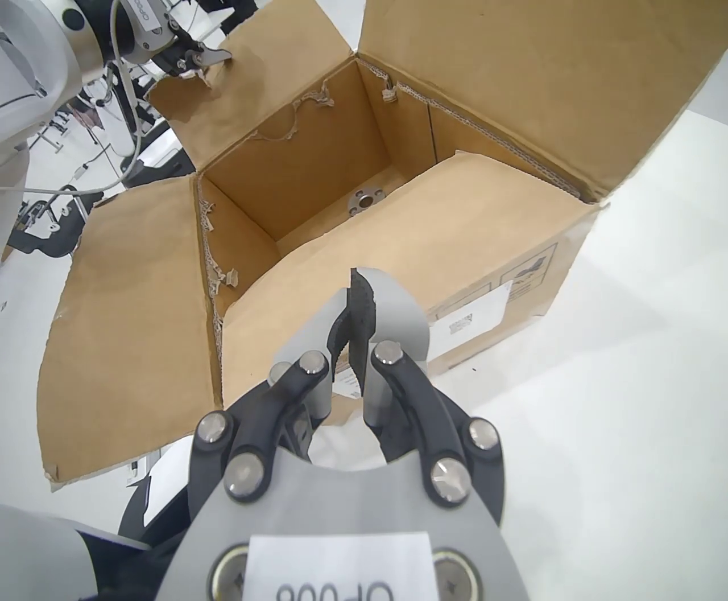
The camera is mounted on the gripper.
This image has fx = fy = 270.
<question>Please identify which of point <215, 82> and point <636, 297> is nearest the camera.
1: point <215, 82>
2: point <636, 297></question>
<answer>2</answer>
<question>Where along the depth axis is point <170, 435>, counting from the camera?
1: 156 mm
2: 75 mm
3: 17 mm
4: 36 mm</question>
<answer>1</answer>
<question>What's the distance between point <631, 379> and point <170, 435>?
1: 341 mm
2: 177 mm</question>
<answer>1</answer>
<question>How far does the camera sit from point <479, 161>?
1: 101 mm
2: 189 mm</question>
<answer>2</answer>
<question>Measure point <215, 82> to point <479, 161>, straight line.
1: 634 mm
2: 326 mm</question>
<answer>2</answer>
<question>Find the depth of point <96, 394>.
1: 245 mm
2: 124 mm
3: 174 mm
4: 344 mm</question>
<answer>3</answer>
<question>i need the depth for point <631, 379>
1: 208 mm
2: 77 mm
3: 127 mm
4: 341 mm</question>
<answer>1</answer>
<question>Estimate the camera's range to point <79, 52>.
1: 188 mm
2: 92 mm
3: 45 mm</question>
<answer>1</answer>
